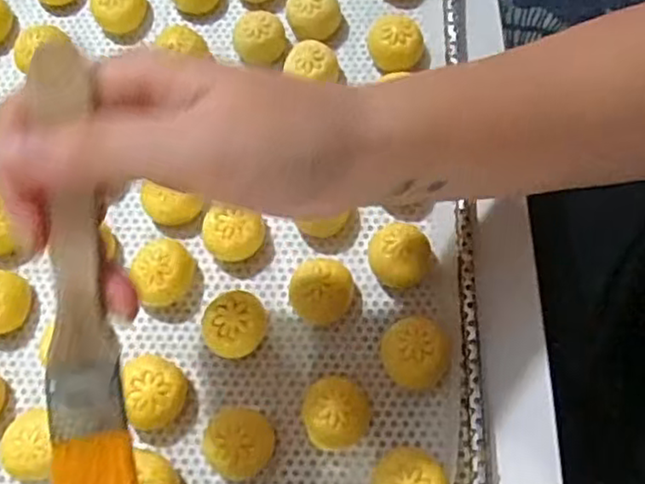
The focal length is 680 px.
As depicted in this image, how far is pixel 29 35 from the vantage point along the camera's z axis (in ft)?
1.26

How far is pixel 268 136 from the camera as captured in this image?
20.1cm

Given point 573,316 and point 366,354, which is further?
point 573,316

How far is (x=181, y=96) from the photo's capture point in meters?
0.20

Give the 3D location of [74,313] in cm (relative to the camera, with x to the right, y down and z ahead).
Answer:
(-7.3, 2.0, 20.6)

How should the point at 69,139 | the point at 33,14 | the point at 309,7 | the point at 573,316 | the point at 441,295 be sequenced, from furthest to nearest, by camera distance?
the point at 573,316, the point at 33,14, the point at 309,7, the point at 441,295, the point at 69,139

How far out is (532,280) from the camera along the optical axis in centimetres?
33.1

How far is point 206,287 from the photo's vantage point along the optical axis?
345 mm

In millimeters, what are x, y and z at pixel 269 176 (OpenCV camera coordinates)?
(-16, -20, 204)

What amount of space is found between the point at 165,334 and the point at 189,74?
170 mm

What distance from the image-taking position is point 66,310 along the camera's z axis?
0.672 ft

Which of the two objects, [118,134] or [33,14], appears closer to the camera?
[118,134]

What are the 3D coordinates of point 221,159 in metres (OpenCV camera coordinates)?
(-0.029, -0.024, 0.196)

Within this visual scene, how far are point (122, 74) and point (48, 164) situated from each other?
0.119 feet

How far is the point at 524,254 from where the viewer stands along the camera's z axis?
332 mm

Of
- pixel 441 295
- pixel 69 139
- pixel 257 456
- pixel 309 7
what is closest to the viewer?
pixel 69 139

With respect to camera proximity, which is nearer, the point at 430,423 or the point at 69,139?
the point at 69,139

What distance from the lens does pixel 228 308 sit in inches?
12.64

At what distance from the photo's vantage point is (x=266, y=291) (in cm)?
34.5

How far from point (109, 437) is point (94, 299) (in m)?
0.04

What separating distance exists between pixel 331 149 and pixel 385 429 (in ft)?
0.52

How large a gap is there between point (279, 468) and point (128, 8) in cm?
26.4

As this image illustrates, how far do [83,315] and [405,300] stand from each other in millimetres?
172
